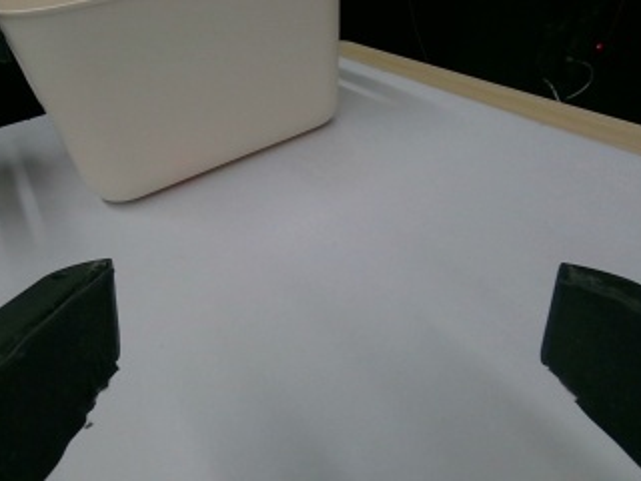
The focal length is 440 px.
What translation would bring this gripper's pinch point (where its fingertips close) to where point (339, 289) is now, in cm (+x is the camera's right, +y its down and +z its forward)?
(1.1, 2.2, 14.2)

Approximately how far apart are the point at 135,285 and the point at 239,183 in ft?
0.41

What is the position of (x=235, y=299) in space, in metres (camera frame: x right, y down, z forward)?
(-0.051, 0.035, 0.256)

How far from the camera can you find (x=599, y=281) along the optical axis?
0.08m

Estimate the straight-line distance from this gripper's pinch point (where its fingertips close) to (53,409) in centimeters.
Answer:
6.7

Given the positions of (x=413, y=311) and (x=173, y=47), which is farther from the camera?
(x=173, y=47)

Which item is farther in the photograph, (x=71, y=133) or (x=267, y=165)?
(x=267, y=165)

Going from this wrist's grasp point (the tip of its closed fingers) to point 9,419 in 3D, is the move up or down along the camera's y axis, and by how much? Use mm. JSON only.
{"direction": "down", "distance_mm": 17}

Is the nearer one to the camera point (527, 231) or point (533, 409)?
point (533, 409)

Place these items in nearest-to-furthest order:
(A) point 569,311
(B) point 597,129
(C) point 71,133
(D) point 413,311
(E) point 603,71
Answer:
(A) point 569,311
(D) point 413,311
(C) point 71,133
(B) point 597,129
(E) point 603,71

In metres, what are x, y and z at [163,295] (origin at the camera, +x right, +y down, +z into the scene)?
(-0.098, 0.034, 0.263)

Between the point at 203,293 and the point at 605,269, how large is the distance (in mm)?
230

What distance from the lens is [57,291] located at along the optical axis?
0.227 ft

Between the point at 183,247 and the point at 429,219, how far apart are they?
169 mm

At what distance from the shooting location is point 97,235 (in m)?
0.32

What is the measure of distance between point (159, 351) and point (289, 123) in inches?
9.22

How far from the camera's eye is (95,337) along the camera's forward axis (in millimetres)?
74

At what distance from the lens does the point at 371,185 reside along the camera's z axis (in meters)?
0.34

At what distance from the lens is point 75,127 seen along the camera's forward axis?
11.27 inches

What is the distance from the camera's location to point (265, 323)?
0.24 m

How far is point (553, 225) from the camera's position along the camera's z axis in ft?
0.93

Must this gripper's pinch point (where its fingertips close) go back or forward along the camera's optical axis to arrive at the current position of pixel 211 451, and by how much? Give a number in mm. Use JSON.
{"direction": "forward", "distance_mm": 75}

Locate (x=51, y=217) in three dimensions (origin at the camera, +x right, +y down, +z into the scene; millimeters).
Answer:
(-221, -19, 339)

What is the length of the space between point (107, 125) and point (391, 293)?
223 millimetres

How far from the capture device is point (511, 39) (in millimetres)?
1284

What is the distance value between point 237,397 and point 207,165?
210 millimetres

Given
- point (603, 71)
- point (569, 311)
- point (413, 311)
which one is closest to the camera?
point (569, 311)
